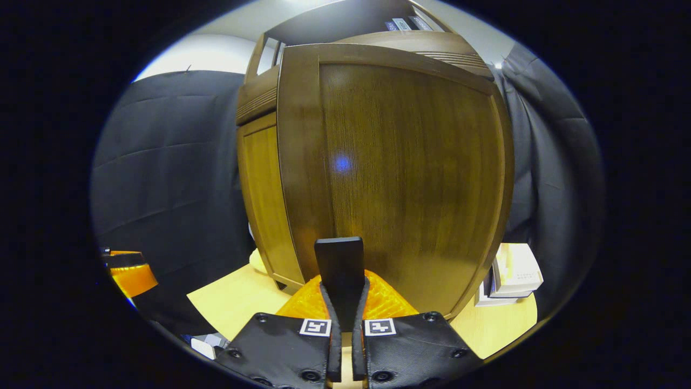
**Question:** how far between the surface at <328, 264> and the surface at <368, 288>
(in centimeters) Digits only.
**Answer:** 3.5

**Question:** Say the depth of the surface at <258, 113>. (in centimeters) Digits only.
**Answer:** 30.7

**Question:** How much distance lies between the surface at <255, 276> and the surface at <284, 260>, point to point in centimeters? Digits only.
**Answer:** 35.9

